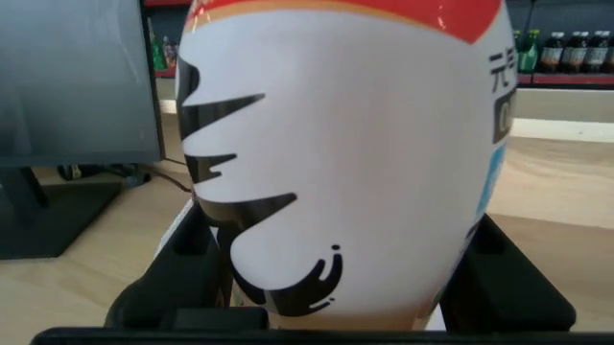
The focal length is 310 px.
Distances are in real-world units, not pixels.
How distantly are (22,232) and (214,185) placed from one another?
54.9 cm

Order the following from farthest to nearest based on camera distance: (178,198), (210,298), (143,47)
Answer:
1. (178,198)
2. (143,47)
3. (210,298)

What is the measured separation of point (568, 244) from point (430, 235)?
1.460ft

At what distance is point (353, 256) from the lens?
65mm

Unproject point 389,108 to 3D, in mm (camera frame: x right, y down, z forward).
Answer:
(14, -11, 54)

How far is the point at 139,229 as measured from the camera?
452 millimetres

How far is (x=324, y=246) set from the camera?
0.211ft

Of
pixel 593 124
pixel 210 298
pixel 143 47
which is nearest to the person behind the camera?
pixel 210 298

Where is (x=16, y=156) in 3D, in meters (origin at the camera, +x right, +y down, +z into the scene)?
(-0.394, -0.020, 0.425)

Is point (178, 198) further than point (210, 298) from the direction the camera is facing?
Yes

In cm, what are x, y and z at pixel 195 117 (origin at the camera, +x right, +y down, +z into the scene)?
(-2.1, -1.0, 6.0)

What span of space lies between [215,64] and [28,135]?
1.661 ft

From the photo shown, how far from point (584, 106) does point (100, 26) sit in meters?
0.54

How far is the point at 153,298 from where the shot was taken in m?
0.07

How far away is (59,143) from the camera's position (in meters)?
0.42

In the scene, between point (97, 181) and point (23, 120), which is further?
point (97, 181)

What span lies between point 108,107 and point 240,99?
16.78 inches

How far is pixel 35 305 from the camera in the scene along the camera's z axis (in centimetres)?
34.4

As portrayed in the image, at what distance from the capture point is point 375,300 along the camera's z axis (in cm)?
7.1

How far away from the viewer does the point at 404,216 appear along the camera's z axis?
6.2cm

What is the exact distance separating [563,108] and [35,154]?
24.70 inches

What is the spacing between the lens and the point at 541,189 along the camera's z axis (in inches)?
16.45

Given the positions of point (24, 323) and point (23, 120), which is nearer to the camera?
point (24, 323)
